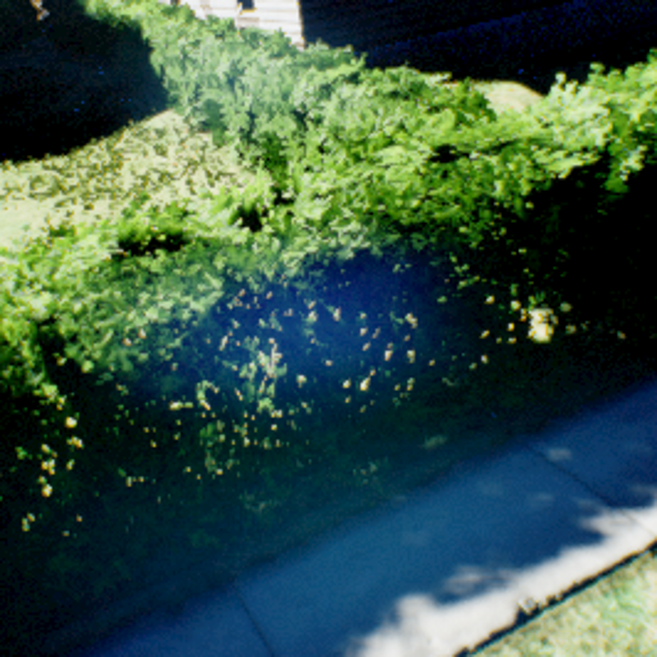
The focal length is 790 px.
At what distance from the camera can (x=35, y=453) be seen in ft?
13.9

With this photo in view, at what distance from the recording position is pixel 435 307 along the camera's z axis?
538 centimetres

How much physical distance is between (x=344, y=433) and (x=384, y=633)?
4.01 feet

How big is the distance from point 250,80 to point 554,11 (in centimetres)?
1013

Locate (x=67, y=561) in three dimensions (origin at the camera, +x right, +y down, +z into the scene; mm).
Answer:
(-1477, 1258, 4617)

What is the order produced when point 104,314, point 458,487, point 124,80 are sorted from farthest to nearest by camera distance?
1. point 124,80
2. point 458,487
3. point 104,314

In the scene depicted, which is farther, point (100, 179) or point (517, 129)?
point (100, 179)

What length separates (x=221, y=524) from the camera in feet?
18.4

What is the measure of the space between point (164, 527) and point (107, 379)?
3.52 feet

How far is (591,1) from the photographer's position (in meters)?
18.3

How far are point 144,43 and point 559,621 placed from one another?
13911 millimetres

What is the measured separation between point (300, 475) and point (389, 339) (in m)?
1.32

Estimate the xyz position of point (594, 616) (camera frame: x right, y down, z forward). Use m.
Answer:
(1.34, 1.42, 4.57)

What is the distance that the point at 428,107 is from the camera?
30.4 ft

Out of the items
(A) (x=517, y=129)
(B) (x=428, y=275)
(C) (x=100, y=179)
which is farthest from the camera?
(C) (x=100, y=179)

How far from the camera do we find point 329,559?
5106mm

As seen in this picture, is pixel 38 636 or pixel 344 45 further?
pixel 344 45

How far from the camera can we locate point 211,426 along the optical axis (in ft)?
20.0

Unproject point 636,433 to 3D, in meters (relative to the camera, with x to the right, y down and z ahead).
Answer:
(2.06, 0.64, 5.82)

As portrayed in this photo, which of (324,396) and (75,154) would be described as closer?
(324,396)

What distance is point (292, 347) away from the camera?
496cm

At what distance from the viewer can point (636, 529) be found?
16.6ft

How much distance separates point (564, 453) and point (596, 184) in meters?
2.69
